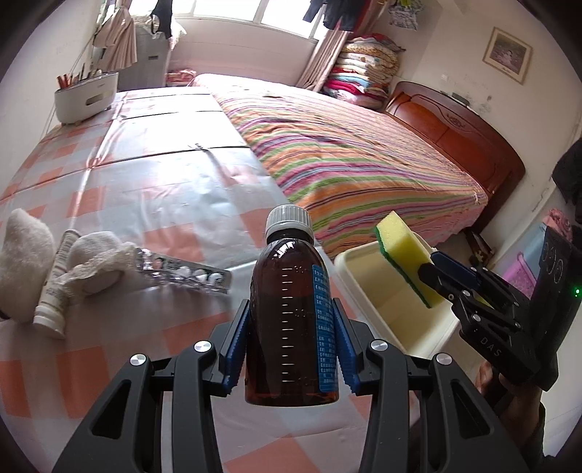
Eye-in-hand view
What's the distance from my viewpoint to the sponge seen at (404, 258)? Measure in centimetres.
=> 17.2 centimetres, roughly.
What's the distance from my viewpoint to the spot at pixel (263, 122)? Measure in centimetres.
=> 52.3 centimetres, roughly.
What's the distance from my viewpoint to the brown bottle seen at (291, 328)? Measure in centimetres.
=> 8.8 centimetres, roughly.
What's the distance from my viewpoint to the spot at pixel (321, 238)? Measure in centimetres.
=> 36.5 centimetres, roughly.
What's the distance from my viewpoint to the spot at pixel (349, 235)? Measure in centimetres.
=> 45.0 centimetres, roughly.
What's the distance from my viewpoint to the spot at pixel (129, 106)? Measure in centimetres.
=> 43.9 centimetres, roughly.
